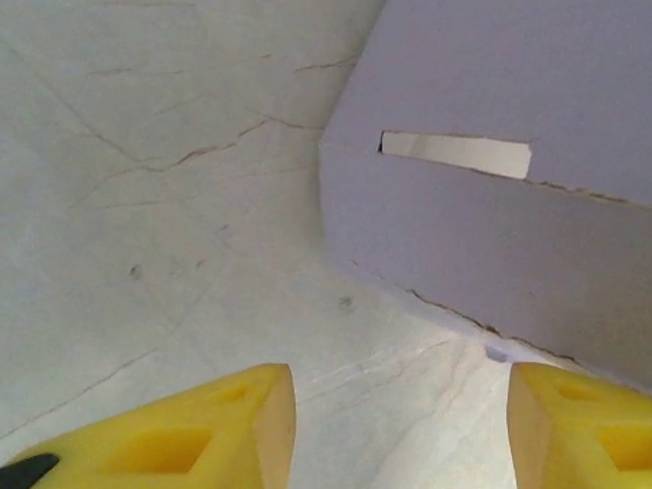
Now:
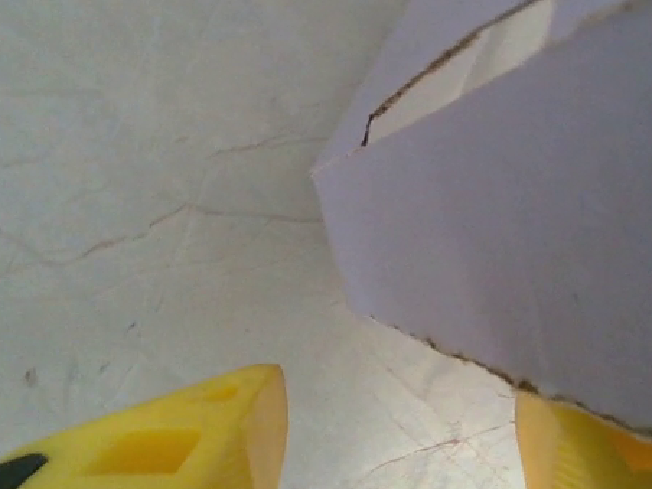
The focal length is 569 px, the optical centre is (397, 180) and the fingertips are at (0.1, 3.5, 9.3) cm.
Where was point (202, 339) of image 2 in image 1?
[285, 241]
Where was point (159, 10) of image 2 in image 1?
out of view
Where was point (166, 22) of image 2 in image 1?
out of view
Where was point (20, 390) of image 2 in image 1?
[127, 283]
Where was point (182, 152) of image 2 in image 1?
[267, 67]
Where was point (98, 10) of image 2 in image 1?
out of view
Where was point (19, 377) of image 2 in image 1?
[125, 272]
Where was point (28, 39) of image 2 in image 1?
out of view
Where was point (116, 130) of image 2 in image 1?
[206, 43]
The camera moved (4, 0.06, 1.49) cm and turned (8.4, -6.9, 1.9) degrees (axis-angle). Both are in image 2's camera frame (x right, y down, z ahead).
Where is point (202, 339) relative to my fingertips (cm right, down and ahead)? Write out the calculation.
In image 1: (285, 241)
Lens distortion: small
Corrected for the turn = (285, 241) rotated by (-8.4, 6.9, -1.9) degrees = (356, 328)
Shift in x = 356 - 202 = 154 px
Pixels from centre = 356 - 397 = -41 px
Depth = (focal length * move right - pixels from centre * move ahead) / shift = (569 * 4 - (-41) * 1.49) / 154 = (2276 - (-61.09)) / 154 = 2337.09 / 154 = 15.2 cm
Right of the camera = (x - centre x) * depth / focal length = (202 - 397) * 15.2 / 569 = -5.2 cm
Down from the camera = (y - centre y) * depth / focal length = (339 - 180) * 15.2 / 569 = 4.2 cm
Offset = (right, down, depth) - fingertips = (-5.2, 4.2, 15.2) - (0.1, 3.5, 9.3) = (-5.3, 0.7, 5.9) cm
Between the fingers? no
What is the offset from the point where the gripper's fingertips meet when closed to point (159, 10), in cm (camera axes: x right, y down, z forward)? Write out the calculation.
In image 1: out of view, so can't triangulate
Depth by eye ≈ 15.1 cm
Right of the camera = (x - centre x) * depth / focal length = (159 - 397) * 15.1 / 569 = -6.3 cm
Down from the camera = (y - centre y) * depth / focal length = (10 - 180) * 15.1 / 569 = -4.5 cm
Offset = (right, down, depth) - fingertips = (-6.3, -4.5, 15.1) - (0.1, 3.5, 9.3) = (-6.4, -8.0, 5.8) cm
Between the fingers? no
